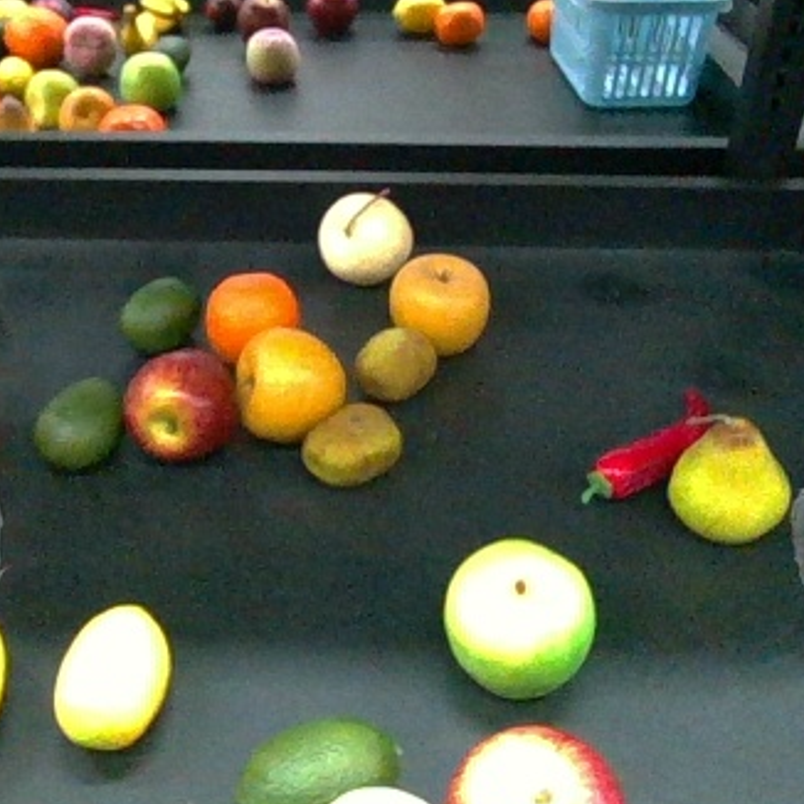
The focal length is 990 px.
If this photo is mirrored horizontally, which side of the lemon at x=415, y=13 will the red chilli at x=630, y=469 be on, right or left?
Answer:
left
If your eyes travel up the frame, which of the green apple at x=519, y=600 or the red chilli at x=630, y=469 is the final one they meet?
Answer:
the red chilli
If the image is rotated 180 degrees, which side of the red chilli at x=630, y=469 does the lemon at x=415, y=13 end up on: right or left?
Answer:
right
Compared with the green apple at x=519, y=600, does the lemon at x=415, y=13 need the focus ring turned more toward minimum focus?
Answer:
no
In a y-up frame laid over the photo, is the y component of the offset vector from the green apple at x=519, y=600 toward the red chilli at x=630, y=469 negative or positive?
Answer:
positive
